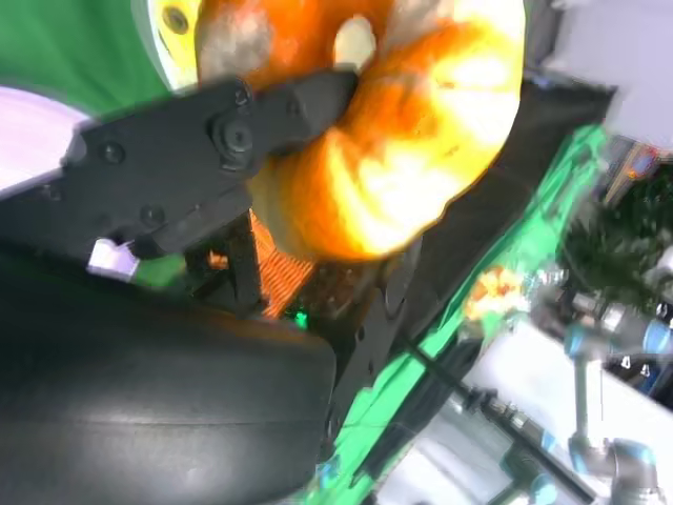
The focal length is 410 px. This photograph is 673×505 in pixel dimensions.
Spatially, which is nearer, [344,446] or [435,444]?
[344,446]

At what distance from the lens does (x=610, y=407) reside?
1.552 metres

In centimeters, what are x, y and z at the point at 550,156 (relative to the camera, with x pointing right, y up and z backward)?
(49.0, 22.5, -95.4)

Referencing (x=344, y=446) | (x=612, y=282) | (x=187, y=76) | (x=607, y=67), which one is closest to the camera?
(x=187, y=76)

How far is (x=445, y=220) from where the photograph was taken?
0.948 m

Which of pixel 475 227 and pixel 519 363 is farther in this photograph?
pixel 519 363

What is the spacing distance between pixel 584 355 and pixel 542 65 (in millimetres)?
1720

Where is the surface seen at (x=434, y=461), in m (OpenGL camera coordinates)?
(0.364, -0.822, -1.592)

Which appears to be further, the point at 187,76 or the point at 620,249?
the point at 620,249

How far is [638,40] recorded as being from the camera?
1.893 metres

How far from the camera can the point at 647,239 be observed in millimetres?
3433

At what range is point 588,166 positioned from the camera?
104.5 cm

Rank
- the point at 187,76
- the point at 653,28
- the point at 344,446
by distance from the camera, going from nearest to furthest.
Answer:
the point at 187,76 → the point at 344,446 → the point at 653,28

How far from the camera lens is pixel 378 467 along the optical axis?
1.167 m

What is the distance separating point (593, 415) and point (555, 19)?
6.411 ft

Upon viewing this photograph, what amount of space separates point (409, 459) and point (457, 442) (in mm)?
250

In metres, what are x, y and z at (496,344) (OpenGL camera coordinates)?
(0.666, -0.399, -1.752)

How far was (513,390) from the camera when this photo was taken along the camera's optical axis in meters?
1.639

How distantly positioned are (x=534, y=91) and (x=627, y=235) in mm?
3170

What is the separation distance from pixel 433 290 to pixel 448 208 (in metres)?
0.208

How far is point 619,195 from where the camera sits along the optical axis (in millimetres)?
3623

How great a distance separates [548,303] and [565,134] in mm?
418

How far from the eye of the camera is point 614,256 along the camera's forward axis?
136.45 inches
